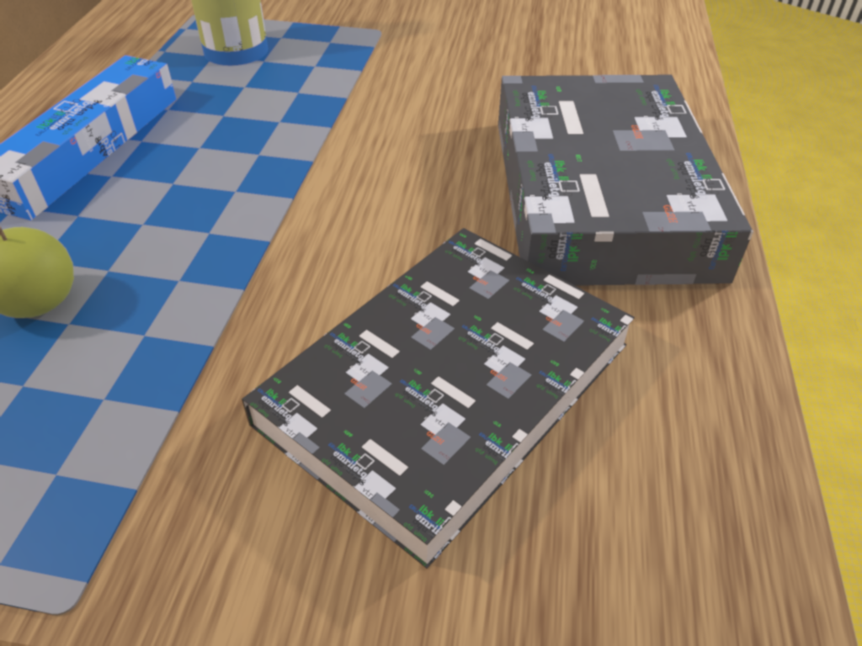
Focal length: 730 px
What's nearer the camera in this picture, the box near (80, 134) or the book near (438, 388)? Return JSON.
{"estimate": "book"}

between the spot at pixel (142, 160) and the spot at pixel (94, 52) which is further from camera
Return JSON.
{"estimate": "spot at pixel (94, 52)"}

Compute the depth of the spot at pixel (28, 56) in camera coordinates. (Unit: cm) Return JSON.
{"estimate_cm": 190.3}

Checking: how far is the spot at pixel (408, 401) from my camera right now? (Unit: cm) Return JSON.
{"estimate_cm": 41.4}

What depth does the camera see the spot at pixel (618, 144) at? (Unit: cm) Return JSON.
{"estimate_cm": 55.8}

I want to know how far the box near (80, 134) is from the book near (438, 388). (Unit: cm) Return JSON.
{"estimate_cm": 38.0}

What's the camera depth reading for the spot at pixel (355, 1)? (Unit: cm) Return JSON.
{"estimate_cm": 85.2}

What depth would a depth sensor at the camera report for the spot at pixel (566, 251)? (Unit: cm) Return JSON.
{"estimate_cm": 49.5}

